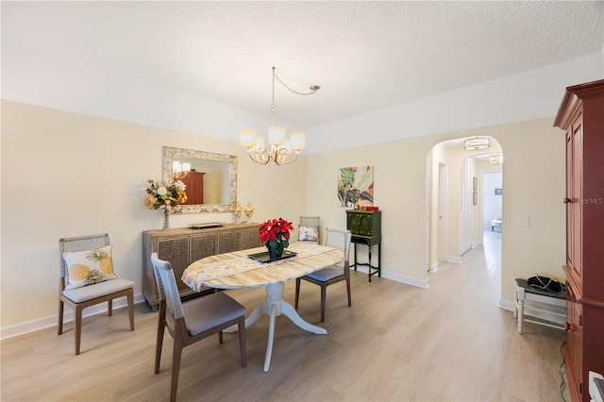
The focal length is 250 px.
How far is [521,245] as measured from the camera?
288 centimetres

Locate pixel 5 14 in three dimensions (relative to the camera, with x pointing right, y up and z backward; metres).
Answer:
(-2.40, 1.51, -1.98)

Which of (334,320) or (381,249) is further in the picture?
(381,249)

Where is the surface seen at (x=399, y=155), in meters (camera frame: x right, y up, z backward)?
(1.56, 0.73, -3.92)

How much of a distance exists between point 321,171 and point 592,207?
3.93 m

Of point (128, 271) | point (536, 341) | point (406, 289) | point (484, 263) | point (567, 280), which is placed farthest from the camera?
point (484, 263)

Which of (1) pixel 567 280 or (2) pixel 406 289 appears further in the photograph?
(2) pixel 406 289

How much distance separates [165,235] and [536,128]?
4449 mm

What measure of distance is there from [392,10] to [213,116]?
9.16 ft

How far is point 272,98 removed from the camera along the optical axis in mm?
3625

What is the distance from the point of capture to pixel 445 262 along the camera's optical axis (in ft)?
16.6

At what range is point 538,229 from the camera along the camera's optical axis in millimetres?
2775

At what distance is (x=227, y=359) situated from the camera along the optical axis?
6.80 feet

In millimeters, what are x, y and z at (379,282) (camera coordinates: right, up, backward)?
(1235, -1295, -3891)

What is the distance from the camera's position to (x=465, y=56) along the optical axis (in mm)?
2504

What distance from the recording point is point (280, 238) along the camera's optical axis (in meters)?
2.39

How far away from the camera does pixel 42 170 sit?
2516 mm

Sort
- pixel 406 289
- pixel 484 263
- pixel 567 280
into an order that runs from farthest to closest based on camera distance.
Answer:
pixel 484 263 → pixel 406 289 → pixel 567 280

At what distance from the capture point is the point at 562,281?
2621mm

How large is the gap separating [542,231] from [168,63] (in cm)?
455

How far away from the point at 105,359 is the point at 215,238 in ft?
5.22

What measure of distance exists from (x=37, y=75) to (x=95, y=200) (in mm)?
1336

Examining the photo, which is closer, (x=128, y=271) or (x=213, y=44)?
(x=213, y=44)
